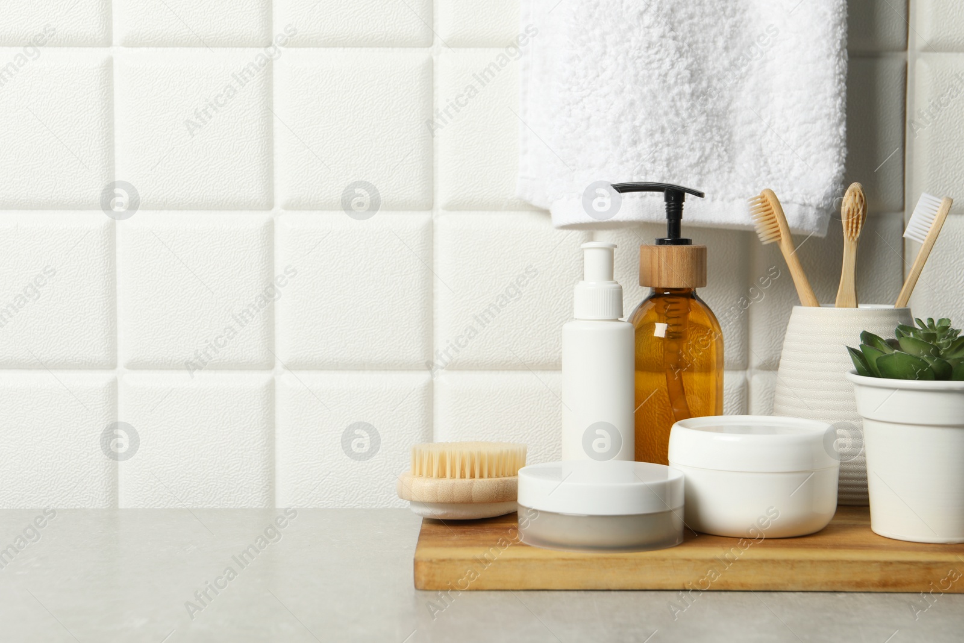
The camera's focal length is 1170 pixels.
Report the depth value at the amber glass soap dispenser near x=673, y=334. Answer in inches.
about 28.6 in
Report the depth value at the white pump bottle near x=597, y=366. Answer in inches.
about 27.5 in
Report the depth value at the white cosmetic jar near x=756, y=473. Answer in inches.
about 25.0 in
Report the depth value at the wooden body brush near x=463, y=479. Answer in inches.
about 27.0 in
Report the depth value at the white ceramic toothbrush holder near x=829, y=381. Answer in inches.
about 27.8 in
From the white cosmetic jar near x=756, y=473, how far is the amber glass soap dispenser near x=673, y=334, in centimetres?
about 12.2 cm
